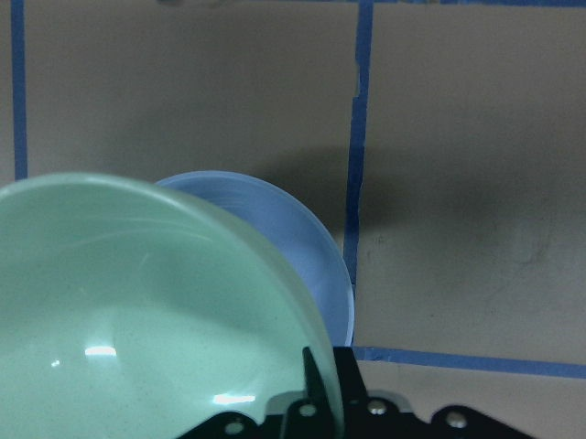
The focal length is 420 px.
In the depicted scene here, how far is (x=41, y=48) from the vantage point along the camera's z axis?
0.295 m

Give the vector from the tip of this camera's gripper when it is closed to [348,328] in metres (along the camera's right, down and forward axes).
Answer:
(0.016, 0.001, 0.070)

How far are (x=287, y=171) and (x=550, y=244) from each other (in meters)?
0.181

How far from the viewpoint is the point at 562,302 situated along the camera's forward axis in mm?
283

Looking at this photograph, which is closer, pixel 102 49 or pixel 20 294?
pixel 20 294

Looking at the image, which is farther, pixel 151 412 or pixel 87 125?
pixel 87 125

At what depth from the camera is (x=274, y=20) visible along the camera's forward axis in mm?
279

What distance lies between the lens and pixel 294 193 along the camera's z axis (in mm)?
291

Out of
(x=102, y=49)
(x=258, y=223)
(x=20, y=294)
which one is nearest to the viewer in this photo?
(x=20, y=294)

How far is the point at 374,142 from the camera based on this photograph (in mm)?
282

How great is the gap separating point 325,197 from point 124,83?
0.520 ft

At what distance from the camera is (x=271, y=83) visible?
0.930ft

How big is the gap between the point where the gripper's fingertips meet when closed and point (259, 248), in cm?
5.4

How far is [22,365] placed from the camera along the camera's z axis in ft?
0.562

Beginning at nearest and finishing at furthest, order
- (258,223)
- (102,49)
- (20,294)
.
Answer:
(20,294) < (258,223) < (102,49)

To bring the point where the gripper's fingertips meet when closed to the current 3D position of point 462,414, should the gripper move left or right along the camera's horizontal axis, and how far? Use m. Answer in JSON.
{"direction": "right", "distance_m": 0.029}

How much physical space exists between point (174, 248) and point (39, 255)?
0.165 ft

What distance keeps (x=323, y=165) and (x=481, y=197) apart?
0.106 m

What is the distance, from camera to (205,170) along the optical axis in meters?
0.295

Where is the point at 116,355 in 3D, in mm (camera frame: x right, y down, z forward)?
(-76, 57, 181)

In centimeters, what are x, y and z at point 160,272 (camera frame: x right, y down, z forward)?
(-5.6, 2.1, 17.6)

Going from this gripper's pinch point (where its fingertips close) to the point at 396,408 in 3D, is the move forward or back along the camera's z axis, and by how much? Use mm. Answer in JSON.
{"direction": "back", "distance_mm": 47}

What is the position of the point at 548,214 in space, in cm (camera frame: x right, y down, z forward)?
(16.5, -0.4, 27.7)

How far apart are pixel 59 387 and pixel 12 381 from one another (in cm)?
1.8

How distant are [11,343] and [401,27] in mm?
271

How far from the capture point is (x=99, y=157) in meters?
0.300

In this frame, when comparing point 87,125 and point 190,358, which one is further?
point 87,125
